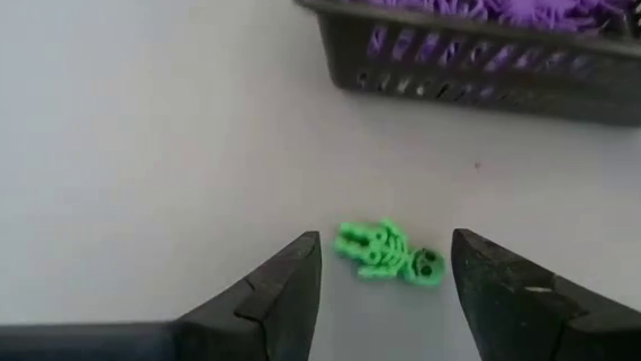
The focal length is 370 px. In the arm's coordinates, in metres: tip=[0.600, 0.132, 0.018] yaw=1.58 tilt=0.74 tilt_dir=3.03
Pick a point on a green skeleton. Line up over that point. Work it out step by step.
Green skeleton: at (389, 255)
Where the gripper would land: (380, 258)
Error right in the image ≈ 0.003 m
Error up in the image ≈ 0.001 m
Image right, in the arm's axes = (cos(yaw), sin(yaw)) = (cos(1.58), sin(1.58)) = (-0.009, 1.000)
Image up, in the arm's axes = (-sin(yaw), cos(yaw)) = (-1.000, -0.009)
Move = error right × image right + error up × image up = 0.003 × (-0.009, 1.000) + 0.001 × (-1.000, -0.009) = (-0.001, 0.003) m
Goal = tip + move = (0.600, 0.132) + (-0.001, 0.003) = (0.599, 0.135) m
Length of the move = √((-0.001)² + 0.003²) = 0.003 m
Lined up before moving (within 0.02 m)? 0.003 < 0.02, so yes
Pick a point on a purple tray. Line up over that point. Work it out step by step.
Purple tray: at (520, 45)
Where the gripper would land: (380, 258)
Error right in the image ≈ 0.028 m
Error up in the image ≈ 0.046 m
Image right, in the arm's axes = (cos(yaw), sin(yaw)) = (cos(1.58), sin(1.58)) = (-0.009, 1.000)
Image up, in the arm's axes = (-sin(yaw), cos(yaw)) = (-1.000, -0.009)
Move = error right × image right + error up × image up = 0.028 × (-0.009, 1.000) + 0.046 × (-1.000, -0.009) = (-0.046, 0.028) m
Goal = tip + move = (0.600, 0.132) + (-0.046, 0.028) = (0.554, 0.160) m
Length of the move = √((-0.046)² + 0.028²) = 0.054 m
Lined up before moving (within 0.02 m)? 0.054 ≥ 0.02, so no
